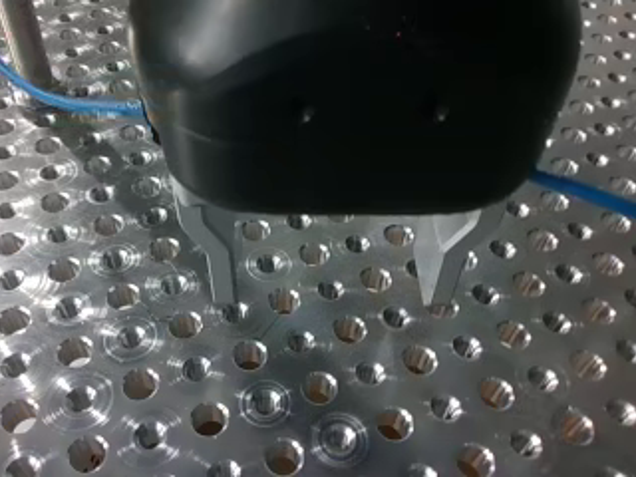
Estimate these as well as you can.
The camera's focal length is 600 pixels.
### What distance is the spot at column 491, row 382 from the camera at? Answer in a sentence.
I'd estimate 15.9 centimetres.

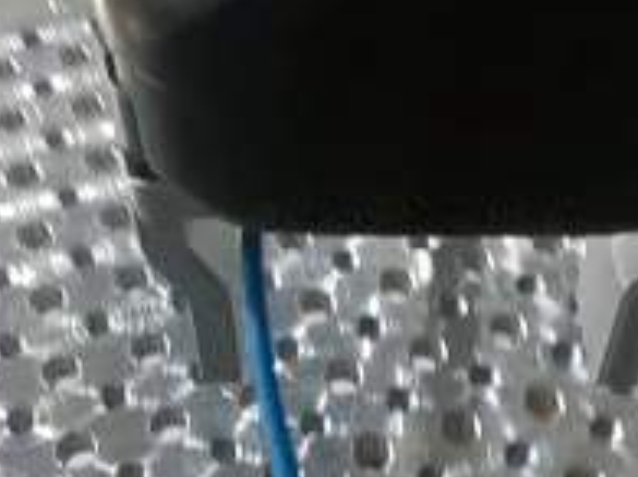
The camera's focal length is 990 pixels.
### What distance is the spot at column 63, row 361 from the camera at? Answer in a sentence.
I'd estimate 22.6 centimetres.

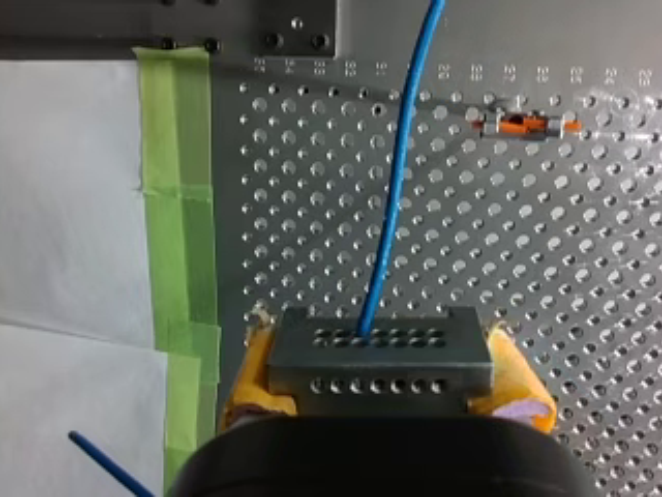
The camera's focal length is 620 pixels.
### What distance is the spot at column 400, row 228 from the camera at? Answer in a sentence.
I'd estimate 42.1 centimetres.

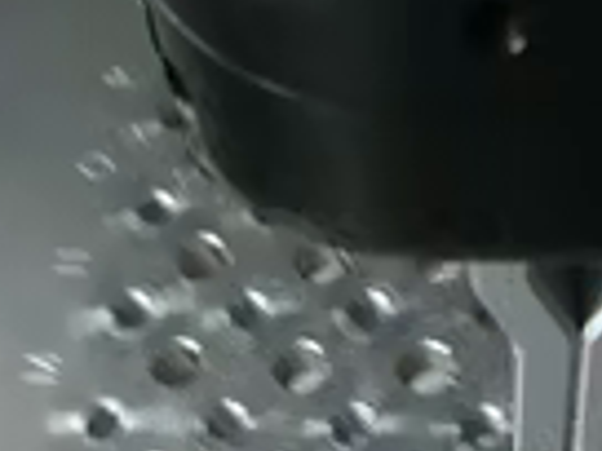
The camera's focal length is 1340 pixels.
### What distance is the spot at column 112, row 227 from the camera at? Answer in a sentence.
I'd estimate 23.5 centimetres.

